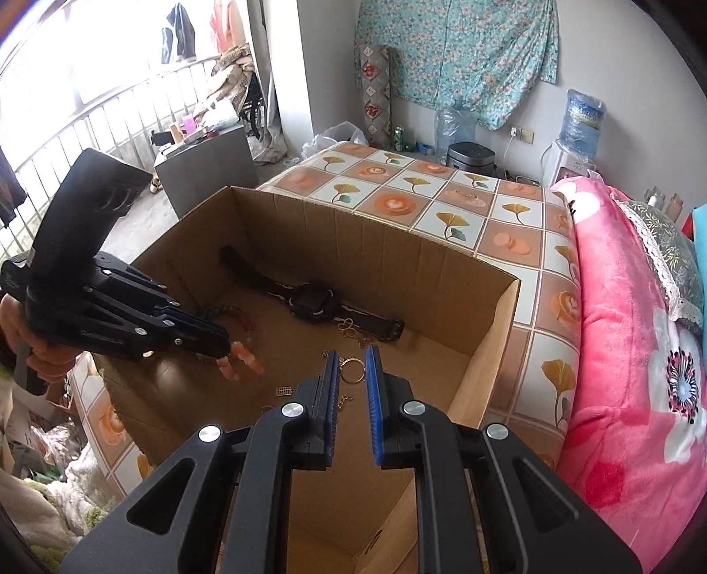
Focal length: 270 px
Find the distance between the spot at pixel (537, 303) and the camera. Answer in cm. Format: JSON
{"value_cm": 25.7}
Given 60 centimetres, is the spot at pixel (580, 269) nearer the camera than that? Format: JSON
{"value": true}
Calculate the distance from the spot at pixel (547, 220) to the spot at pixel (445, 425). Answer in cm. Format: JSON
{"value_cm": 44.0}
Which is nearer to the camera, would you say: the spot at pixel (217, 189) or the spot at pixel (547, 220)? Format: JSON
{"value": "spot at pixel (547, 220)"}
